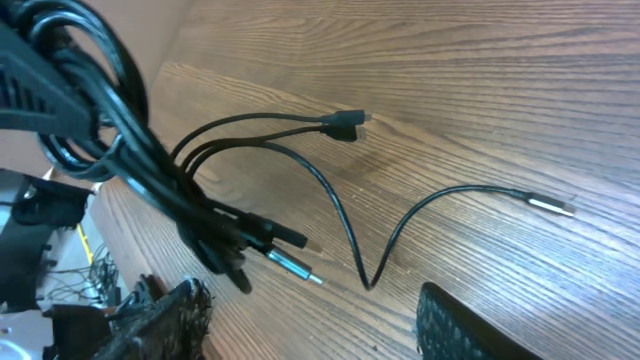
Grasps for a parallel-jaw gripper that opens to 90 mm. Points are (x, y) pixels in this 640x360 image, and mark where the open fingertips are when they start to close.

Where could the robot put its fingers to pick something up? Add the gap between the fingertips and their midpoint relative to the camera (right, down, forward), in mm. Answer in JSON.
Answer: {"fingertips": [[318, 136], [370, 115]], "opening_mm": 73, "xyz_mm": [30, -61, 385]}

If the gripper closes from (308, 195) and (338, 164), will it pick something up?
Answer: Yes

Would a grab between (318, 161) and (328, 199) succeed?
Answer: No

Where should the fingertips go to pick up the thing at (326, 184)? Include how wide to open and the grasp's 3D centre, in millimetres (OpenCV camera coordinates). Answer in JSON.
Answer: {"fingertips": [[314, 197], [339, 172]], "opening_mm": 43, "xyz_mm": [11, 8, 377]}

